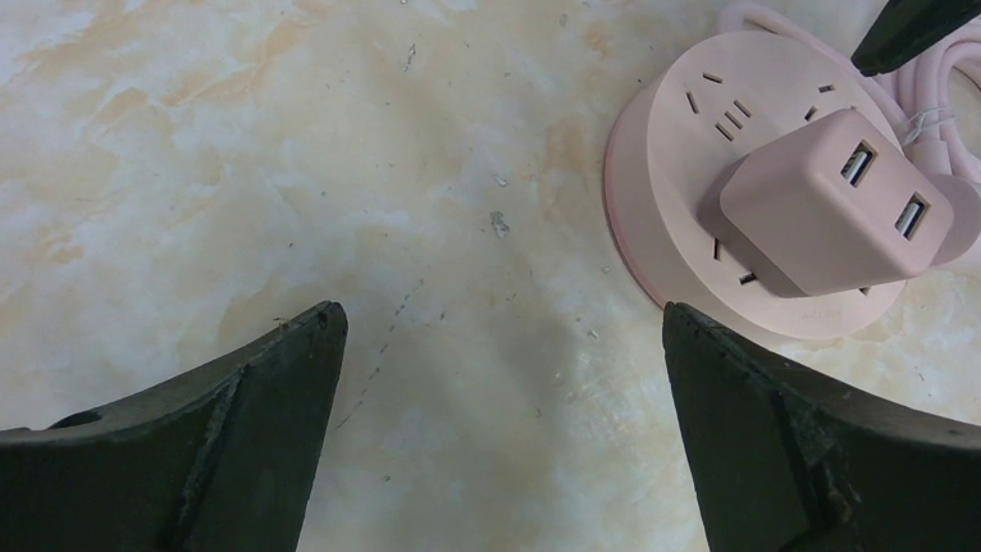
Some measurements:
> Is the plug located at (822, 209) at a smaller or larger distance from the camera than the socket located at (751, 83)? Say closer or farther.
closer
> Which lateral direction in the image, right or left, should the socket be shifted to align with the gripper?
left
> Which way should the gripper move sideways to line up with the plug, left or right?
right
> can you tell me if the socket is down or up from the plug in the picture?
up
